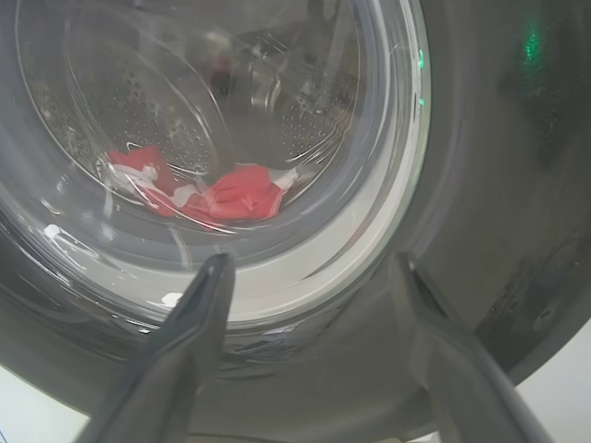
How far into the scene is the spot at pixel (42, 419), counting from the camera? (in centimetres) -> 44.3 cm
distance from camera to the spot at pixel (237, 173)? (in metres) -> 0.392 m
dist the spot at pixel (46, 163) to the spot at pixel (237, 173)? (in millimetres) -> 164 mm
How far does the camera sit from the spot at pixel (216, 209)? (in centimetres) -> 40.0 cm
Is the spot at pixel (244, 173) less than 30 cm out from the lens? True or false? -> false
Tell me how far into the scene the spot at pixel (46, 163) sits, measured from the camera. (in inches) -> 13.7 in
